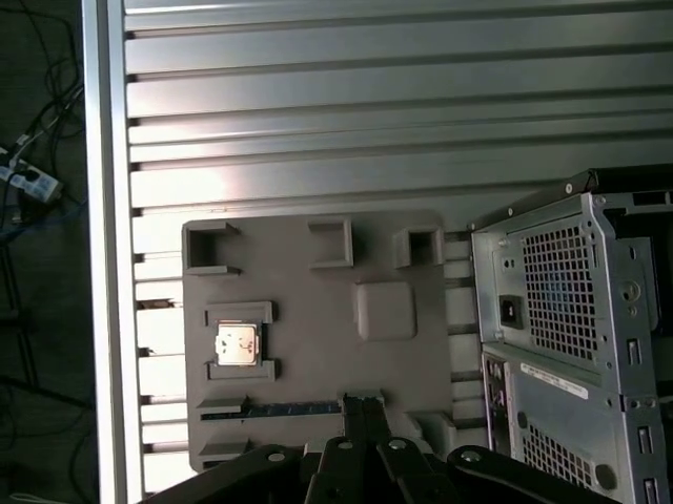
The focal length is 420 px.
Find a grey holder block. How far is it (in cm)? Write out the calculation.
Position in the image: (419, 244)
Opposite edges: (393, 247), (443, 247)
Span in pixels = 443 - 393 = 50 px
True span ~ 4.0 cm
Depth = focal length * true span / span in pixels = 420 * 4.0 / 50 = 33.6 cm
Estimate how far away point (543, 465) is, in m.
0.255
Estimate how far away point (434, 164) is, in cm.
36.2
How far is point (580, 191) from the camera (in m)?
0.196
